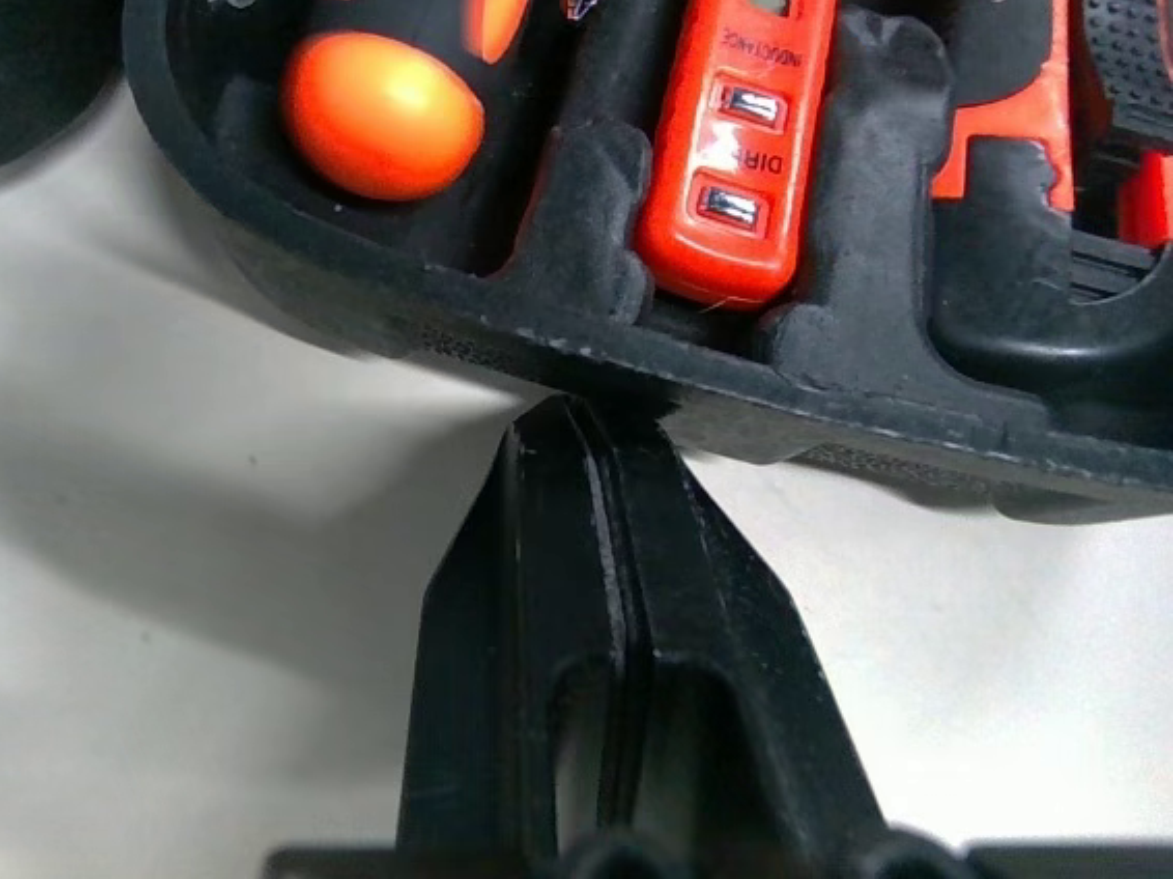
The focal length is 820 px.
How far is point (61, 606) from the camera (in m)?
0.09
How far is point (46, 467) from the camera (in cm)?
9.4
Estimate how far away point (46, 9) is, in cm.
8.9
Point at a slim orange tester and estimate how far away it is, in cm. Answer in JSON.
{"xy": [724, 214], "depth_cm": 8.8}
